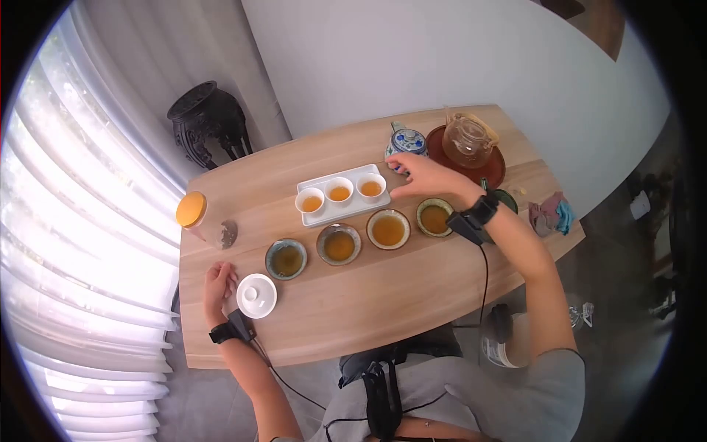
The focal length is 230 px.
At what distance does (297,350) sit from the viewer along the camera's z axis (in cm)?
39.7

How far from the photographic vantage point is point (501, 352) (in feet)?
2.230

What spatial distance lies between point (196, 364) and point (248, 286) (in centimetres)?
29.1

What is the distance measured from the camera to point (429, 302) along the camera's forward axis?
15.95 inches

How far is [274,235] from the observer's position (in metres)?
0.533

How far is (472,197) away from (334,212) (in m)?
0.301

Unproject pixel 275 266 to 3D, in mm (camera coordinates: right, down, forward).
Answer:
(-143, 96, 462)

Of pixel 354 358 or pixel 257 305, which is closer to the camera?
pixel 257 305

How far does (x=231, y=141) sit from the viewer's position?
940 mm

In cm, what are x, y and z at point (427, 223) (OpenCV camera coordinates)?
(17.5, 0.6, 44.6)

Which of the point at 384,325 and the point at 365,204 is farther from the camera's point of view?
the point at 365,204

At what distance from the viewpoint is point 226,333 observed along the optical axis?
0.376m

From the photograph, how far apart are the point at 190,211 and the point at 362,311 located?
1.318 ft

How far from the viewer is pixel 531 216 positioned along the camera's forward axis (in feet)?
1.434

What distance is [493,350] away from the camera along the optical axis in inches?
30.12

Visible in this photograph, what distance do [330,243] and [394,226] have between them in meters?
0.136

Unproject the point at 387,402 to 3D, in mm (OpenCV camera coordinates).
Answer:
(52, 210, 195)

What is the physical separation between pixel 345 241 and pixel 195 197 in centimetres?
33.0

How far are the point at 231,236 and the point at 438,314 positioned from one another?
0.500 metres

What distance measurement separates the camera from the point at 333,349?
0.394m
